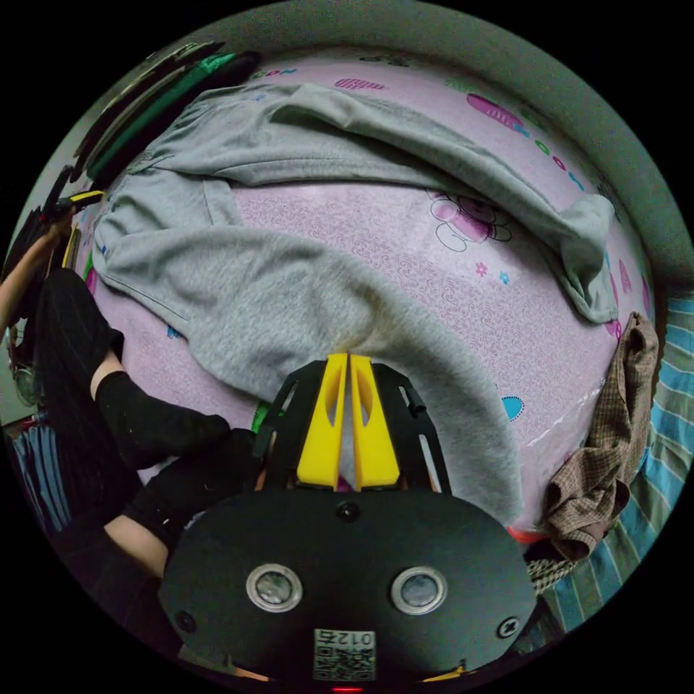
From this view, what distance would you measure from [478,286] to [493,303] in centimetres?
2.9

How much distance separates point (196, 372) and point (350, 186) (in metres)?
0.33

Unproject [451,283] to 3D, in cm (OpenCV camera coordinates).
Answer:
(11.9, -8.0, 21.0)

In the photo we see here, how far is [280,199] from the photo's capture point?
21.1cm

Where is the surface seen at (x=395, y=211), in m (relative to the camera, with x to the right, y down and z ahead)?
(0.057, -0.171, 0.207)

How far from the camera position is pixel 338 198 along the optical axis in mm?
210

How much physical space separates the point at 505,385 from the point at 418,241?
0.697ft

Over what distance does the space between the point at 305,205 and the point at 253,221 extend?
0.07m

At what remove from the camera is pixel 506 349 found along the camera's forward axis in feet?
0.69

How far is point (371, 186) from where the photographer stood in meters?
0.21

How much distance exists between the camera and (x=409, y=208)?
0.675 ft

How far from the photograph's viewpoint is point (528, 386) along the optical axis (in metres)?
0.21

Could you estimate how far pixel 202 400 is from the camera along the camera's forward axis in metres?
0.24

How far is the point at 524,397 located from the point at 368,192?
344 mm

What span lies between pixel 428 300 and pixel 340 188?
0.18 metres

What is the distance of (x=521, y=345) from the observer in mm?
209

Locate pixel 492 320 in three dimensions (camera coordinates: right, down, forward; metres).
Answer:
(0.176, -0.039, 0.210)

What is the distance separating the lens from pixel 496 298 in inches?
8.15
